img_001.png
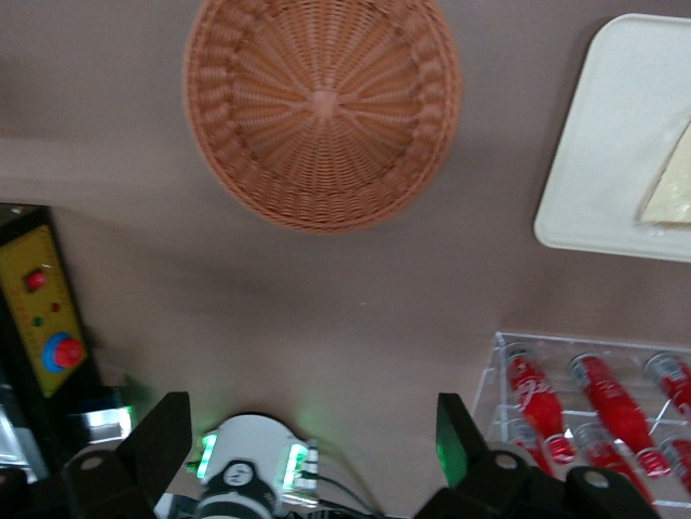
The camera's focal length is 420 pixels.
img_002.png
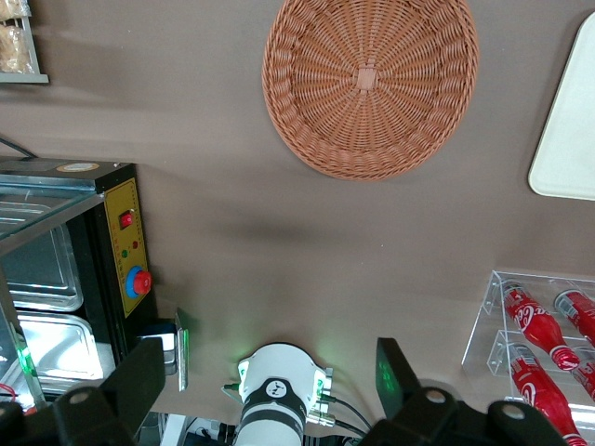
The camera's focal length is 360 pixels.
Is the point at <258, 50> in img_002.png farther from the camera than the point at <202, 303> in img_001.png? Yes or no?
no
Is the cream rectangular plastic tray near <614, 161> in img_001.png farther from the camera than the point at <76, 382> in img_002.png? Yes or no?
no
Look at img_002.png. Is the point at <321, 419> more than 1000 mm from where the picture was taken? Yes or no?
no
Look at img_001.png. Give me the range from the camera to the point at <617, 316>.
603 mm
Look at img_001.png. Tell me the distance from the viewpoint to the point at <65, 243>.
600 mm
